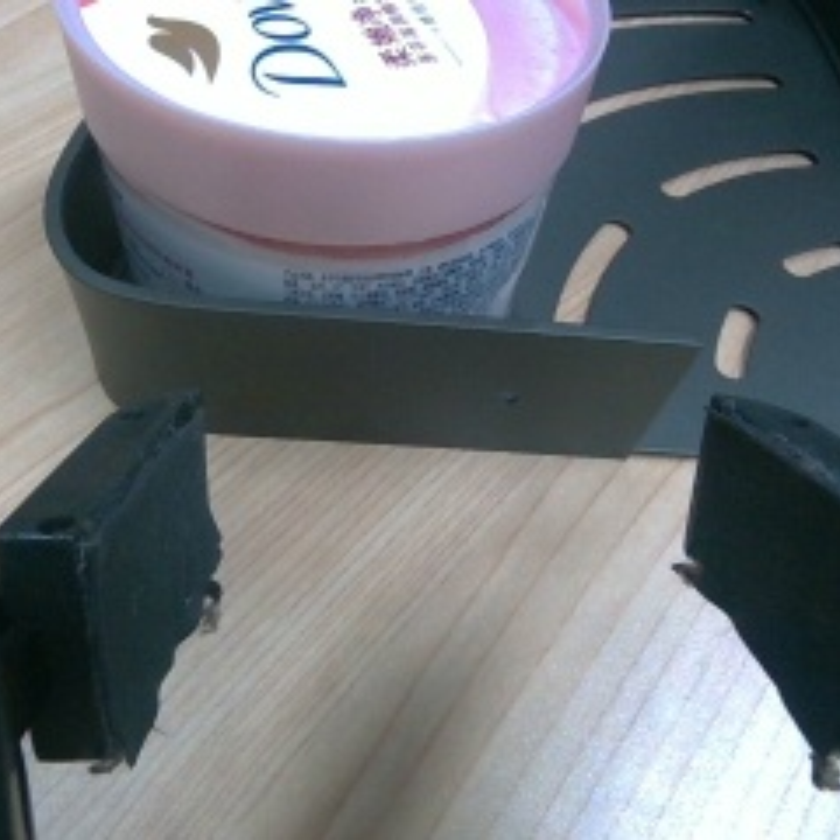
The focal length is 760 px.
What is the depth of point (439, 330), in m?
0.134
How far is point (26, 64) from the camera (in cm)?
23.0
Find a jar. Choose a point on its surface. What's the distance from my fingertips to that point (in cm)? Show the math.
Where the fingertips would meet: at (446, 470), depth ≈ 11.4 cm
Jar: at (341, 106), depth ≈ 11.3 cm
Ahead = object depth − fingertip depth = 11.3 − 11.4 = -0.1 cm
Right of the fingertips ≈ -1.6 cm
Down from the fingertips ≈ -5.4 cm
Distance = √(ahead² + right² + down²) = √((-0.1)² + (-1.6)² + (-5.4)²) = 5.6 cm
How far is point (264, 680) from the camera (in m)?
0.137
